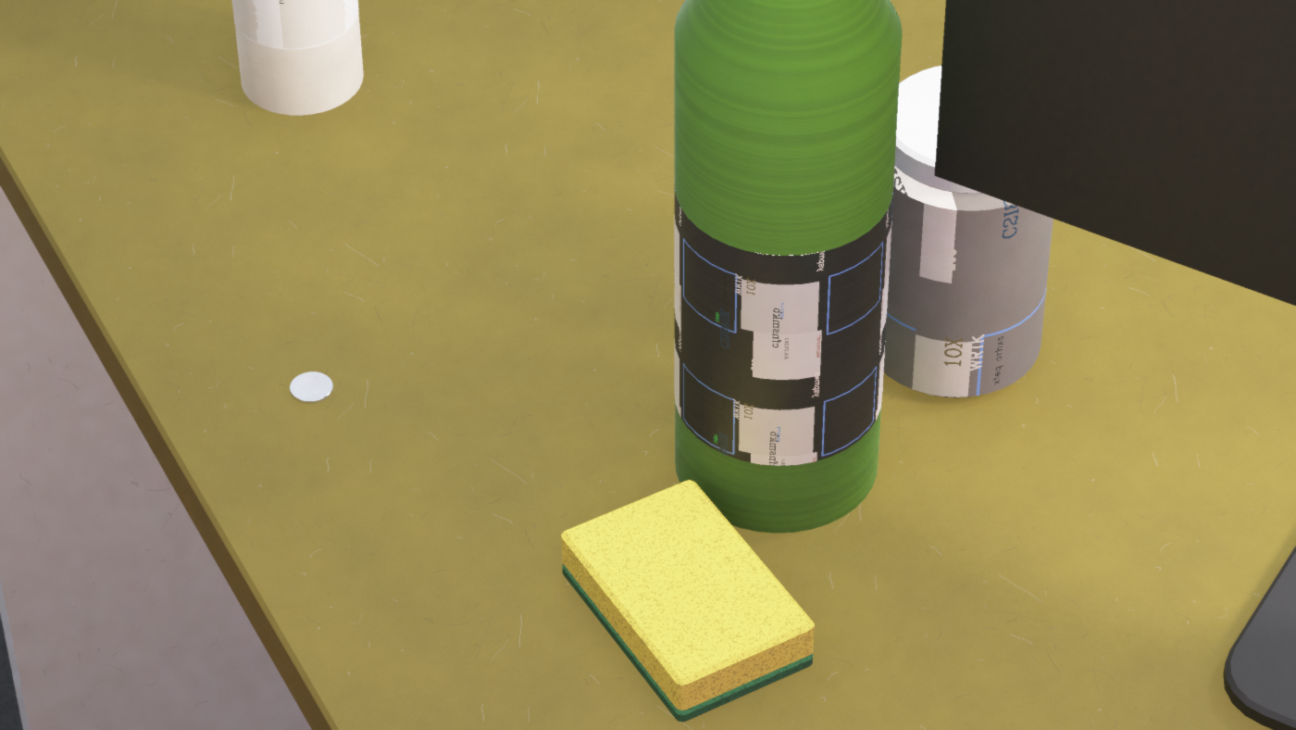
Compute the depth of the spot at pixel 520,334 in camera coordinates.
about 1.54 m
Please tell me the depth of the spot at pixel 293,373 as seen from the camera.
about 1.52 m
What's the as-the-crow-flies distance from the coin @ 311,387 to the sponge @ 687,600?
about 0.23 m
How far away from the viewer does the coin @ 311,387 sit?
about 1.51 m
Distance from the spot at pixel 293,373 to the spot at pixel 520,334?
about 0.10 m
